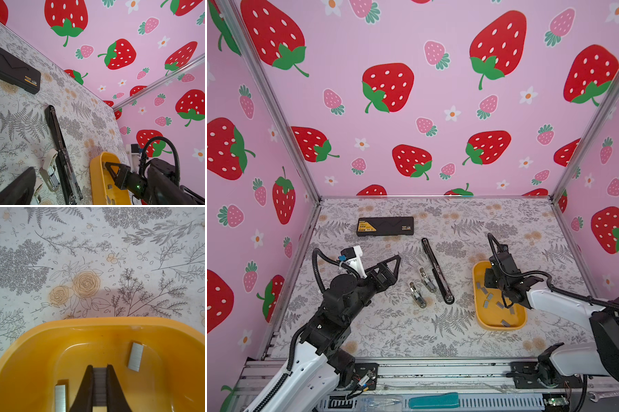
<question>Tell me the sideways distance I'd have to cover to line up with the white staplers seen at [50, 170].</question>
<answer>left: 106 mm</answer>
<question>Move the jaws to point at the tray seen at [96, 177]: how far each way?</question>
<answer>right: 17 mm, down: 291 mm</answer>
<question>How far must I push the gripper forward so the fingertips line up with the white staplers seen at [50, 170]?</question>
<answer>about 137 mm</answer>
<question>Please tell me the depth of the tray seen at [96, 177] as seen from the camera.</question>
<answer>about 396 mm</answer>
